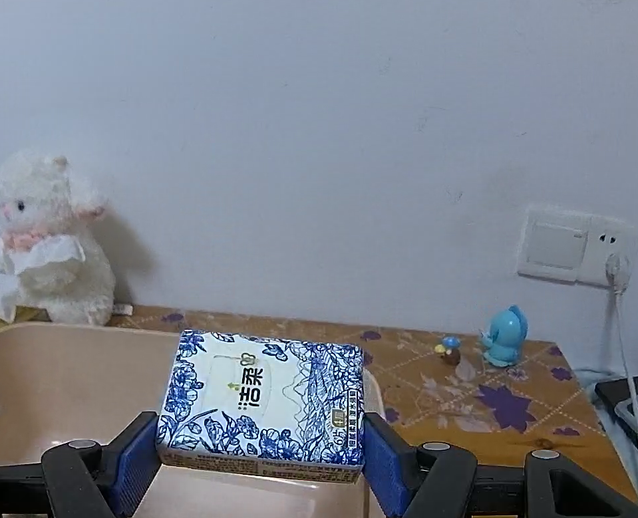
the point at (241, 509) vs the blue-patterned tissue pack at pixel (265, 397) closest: the blue-patterned tissue pack at pixel (265, 397)
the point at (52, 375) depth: 353 millimetres
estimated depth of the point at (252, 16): 509 millimetres
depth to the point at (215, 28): 515 millimetres
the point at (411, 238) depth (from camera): 586 millimetres
